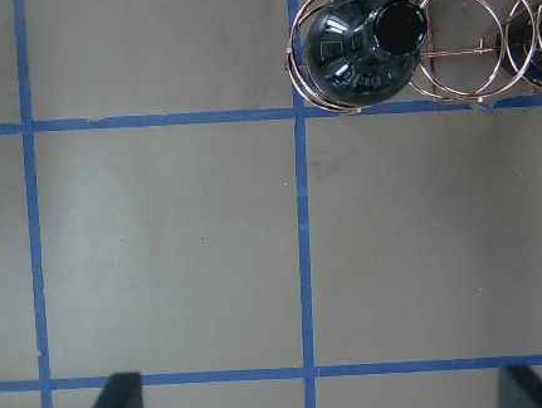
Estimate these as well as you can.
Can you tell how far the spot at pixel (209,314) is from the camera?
About 0.546 m
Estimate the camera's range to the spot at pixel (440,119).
About 0.518 m
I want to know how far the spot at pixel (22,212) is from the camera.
About 0.533 m
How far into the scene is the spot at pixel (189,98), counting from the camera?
About 0.518 m
